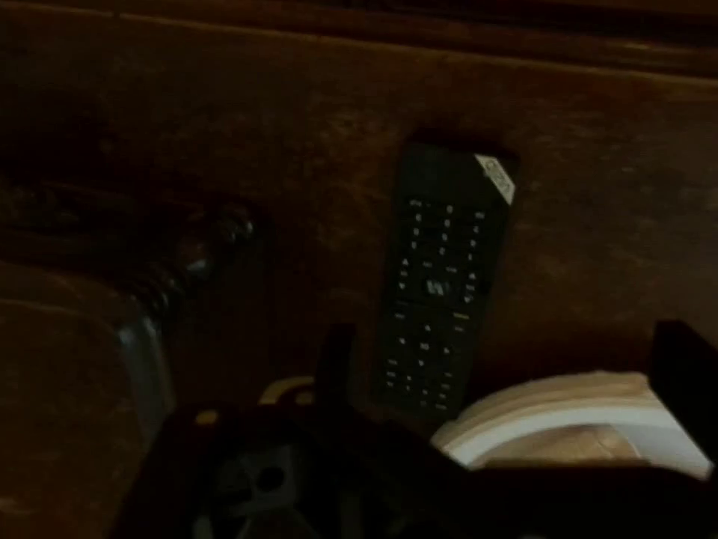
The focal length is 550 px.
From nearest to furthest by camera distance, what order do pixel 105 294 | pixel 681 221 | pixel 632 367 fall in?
pixel 105 294
pixel 681 221
pixel 632 367

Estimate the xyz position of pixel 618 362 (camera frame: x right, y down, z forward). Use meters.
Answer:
(0.140, 0.050, 0.285)

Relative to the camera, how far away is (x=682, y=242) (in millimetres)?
247

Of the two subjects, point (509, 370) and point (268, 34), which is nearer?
point (268, 34)

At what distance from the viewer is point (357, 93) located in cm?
25.8

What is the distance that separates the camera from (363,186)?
0.280 meters

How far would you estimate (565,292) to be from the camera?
275mm

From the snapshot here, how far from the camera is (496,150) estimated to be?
24.9 cm

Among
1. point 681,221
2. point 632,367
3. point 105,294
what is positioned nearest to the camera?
point 105,294

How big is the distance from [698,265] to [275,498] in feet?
0.747

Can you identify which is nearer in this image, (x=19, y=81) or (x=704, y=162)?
(x=704, y=162)

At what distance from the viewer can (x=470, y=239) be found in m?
0.259

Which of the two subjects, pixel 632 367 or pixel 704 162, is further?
pixel 632 367

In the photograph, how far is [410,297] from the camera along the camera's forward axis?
0.937ft

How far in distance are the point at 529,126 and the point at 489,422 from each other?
0.155m

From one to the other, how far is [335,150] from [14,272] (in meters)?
0.144

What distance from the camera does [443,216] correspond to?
0.844 feet

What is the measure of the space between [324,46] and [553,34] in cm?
10.1

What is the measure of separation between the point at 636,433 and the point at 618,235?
10.3 cm

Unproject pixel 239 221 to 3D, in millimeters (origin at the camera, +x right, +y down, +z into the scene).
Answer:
(-62, -25, 292)

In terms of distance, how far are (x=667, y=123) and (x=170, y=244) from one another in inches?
8.81

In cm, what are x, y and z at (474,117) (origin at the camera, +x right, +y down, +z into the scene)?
(5.3, -6.9, 24.8)

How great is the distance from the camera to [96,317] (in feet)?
0.674
